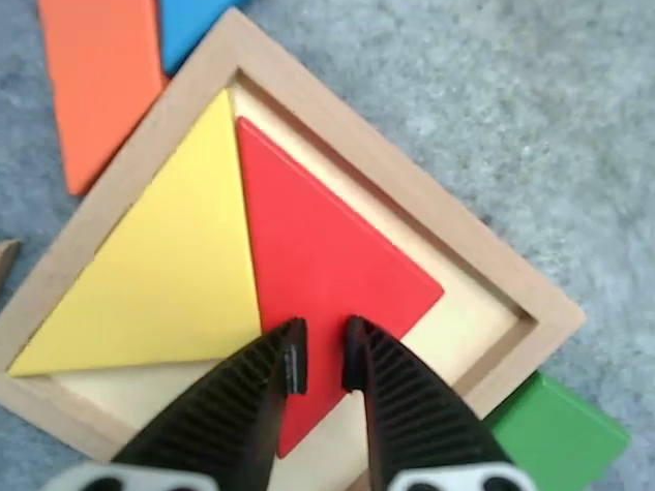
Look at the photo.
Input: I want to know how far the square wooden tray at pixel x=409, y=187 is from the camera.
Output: about 11.3 cm
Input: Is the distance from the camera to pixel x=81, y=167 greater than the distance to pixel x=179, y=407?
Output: yes
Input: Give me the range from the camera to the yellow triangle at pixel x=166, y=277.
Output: about 11.6 cm
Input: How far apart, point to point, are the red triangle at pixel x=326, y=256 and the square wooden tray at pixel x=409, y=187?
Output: about 2.7 cm
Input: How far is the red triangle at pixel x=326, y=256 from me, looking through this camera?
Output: about 12.0 cm
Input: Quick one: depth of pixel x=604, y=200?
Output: about 12.4 cm
